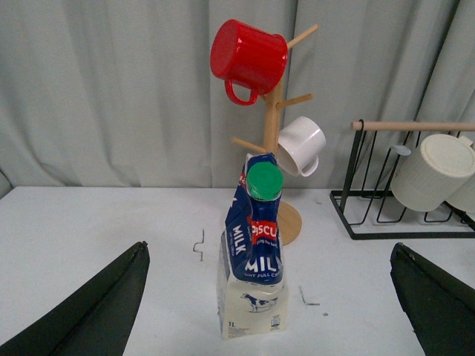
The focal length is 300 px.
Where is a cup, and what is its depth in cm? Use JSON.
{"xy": [248, 58], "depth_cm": 32.7}
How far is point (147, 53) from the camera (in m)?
0.435
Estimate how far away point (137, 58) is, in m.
0.437
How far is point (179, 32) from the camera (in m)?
0.426
